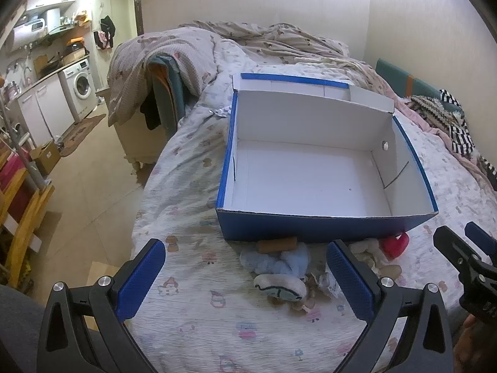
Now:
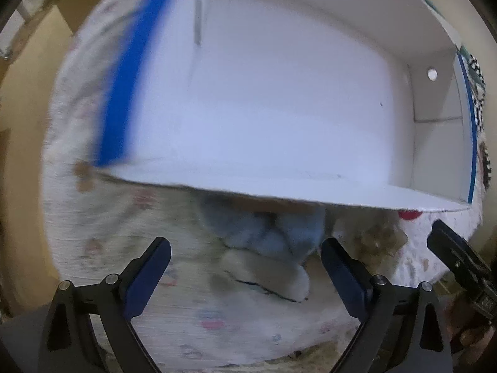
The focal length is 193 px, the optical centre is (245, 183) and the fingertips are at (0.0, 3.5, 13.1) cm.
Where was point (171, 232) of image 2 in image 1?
[224, 275]
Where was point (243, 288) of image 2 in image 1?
[270, 309]
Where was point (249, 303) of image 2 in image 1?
[275, 319]
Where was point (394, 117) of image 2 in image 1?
[363, 192]
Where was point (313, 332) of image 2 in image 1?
[331, 351]
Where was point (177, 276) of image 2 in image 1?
[226, 302]
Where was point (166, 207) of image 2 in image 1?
[223, 261]
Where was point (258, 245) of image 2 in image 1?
[272, 270]
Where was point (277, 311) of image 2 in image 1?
[296, 328]
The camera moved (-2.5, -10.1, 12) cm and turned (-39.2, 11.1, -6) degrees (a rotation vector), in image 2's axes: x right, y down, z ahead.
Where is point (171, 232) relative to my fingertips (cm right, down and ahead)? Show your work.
In image 1: (224, 275)
Lens distortion: too large to triangulate
Depth ≈ 14.5 cm
Right of the camera ≈ -6.1 cm
Down from the camera ≈ 4.0 cm
Offset = (right, down, depth) − fingertips = (-6.1, 4.0, 14.5) − (0.0, 3.5, 13.1) = (-6.1, 0.5, 1.4) cm
Would closing now pinch that exact spot? no
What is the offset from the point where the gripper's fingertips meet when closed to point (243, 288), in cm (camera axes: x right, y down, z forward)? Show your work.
In image 1: (270, 309)
Lens distortion: too large to triangulate
Depth ≈ 15.3 cm
Right of the camera ≈ -0.2 cm
Down from the camera ≈ 9.3 cm
Offset = (right, down, depth) − fingertips = (-0.2, 9.3, 15.3) − (0.0, 3.5, 13.1) = (-0.2, 5.8, 2.2) cm
Would closing now pinch that exact spot? no
